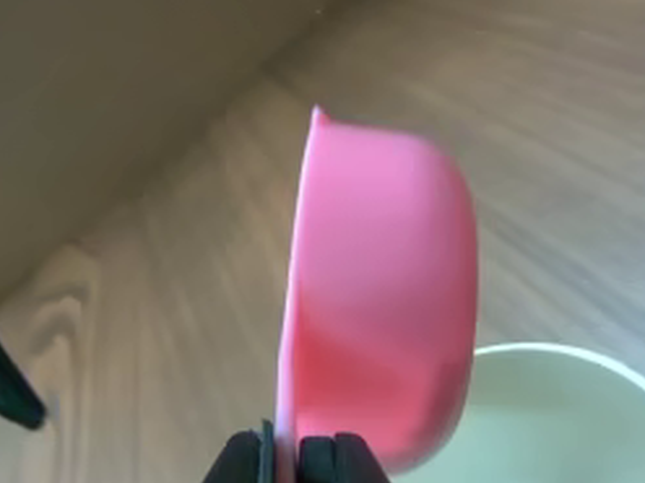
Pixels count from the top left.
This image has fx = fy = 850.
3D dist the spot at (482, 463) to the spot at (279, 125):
56.1 cm
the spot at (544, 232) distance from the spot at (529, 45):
20.7 cm
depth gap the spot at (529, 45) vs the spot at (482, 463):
30.9 cm
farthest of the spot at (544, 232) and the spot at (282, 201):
The spot at (282, 201)
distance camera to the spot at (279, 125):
84.4 cm
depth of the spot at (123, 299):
80.2 cm
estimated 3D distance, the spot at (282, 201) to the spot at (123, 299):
19.2 cm
